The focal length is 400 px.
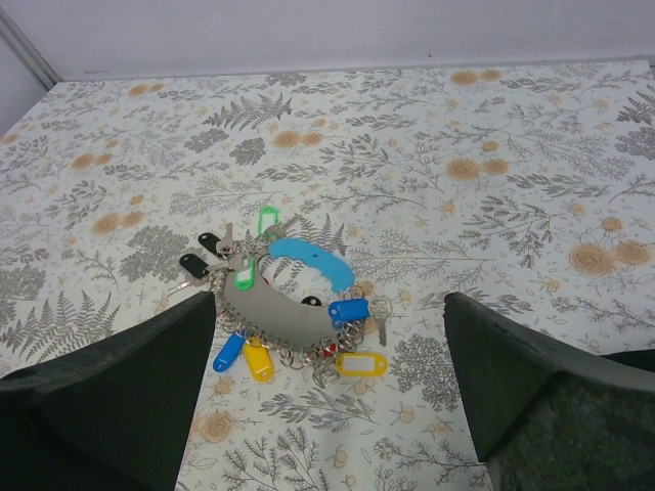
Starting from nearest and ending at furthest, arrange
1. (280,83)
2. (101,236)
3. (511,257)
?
(511,257), (101,236), (280,83)

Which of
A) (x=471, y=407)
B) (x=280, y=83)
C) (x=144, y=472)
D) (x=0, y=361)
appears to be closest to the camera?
(x=144, y=472)

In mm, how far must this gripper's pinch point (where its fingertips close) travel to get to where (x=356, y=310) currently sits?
259

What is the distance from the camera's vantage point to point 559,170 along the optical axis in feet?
1.57

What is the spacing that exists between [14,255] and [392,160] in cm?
54.6

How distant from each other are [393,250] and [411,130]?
0.21m

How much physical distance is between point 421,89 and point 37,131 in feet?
2.34

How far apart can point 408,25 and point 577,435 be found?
690 millimetres

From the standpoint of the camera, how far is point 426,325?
0.40 m

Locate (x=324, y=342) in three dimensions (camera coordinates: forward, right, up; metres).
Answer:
(0.394, -0.006, -0.090)

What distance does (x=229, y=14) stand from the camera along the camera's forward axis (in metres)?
0.69

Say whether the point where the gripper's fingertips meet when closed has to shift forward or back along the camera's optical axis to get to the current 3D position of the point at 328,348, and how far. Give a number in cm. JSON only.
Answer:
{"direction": "forward", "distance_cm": 23.9}

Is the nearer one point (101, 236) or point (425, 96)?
point (101, 236)

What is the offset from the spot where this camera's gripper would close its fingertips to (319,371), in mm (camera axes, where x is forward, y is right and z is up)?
(237, -10, -99)

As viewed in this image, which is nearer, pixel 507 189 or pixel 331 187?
pixel 507 189

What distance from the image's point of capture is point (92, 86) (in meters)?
0.82

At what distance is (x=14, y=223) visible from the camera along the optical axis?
1.978ft

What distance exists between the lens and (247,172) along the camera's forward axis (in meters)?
0.58

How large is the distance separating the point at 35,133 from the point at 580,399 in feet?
3.10

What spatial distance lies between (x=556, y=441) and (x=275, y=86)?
71.4cm

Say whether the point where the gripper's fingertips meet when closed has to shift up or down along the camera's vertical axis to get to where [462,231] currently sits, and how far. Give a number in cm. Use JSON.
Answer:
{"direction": "up", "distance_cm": 3.9}

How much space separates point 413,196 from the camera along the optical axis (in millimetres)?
495

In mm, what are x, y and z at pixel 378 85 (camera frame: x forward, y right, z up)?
(646, 76, 266)

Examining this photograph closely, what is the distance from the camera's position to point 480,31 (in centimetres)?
61.6

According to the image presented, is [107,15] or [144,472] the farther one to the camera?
[107,15]

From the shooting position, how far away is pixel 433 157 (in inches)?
20.85

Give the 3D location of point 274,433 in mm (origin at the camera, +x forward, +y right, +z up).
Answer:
(362, -51, -166)
